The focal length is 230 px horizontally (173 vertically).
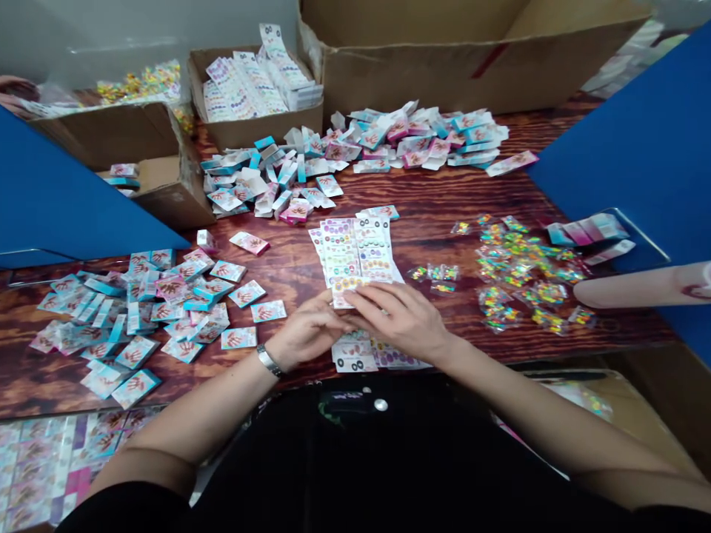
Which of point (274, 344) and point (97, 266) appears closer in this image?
point (274, 344)

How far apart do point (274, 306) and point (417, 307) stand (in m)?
0.242

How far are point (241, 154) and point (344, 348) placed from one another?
540 millimetres

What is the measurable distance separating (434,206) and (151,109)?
0.668 meters

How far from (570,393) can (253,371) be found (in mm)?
652

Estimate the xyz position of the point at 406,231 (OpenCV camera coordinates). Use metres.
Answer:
(0.101, -0.100, 0.533)

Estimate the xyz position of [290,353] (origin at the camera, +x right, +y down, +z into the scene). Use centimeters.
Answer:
(-7.7, 13.9, 26.6)

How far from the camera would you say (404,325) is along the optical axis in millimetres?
278

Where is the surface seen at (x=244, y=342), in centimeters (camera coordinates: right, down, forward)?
(-18.8, 17.2, 36.2)

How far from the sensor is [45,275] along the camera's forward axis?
0.362 m

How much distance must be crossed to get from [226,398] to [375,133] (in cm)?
70.5

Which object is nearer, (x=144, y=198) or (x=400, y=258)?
(x=144, y=198)

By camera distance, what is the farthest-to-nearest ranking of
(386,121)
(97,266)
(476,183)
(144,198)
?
(476,183) > (386,121) > (97,266) > (144,198)

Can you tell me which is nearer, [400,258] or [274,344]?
[274,344]

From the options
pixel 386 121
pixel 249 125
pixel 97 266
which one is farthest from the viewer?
pixel 386 121

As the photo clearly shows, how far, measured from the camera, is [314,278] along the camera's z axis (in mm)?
453

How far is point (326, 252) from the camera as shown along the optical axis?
0.466 m

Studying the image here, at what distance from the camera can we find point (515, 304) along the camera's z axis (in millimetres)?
512

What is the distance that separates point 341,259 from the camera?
1.521 feet

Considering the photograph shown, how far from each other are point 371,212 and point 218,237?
344mm

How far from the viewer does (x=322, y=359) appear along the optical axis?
0.390m

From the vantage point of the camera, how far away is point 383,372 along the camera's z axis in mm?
377

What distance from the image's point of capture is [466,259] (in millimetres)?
533
